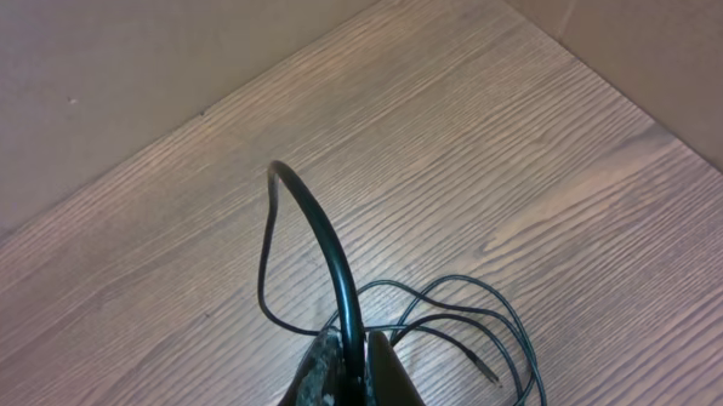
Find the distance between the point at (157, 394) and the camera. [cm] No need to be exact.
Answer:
42 cm, roughly.
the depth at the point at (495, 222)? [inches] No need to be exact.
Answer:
The depth is 17 in.
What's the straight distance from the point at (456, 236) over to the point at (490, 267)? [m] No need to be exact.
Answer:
0.05 m or so.
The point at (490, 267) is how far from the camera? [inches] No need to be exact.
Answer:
I'd say 17 in.
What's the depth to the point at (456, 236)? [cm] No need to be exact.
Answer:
Somewhere near 44 cm.
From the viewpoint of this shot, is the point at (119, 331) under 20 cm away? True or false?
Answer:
False.
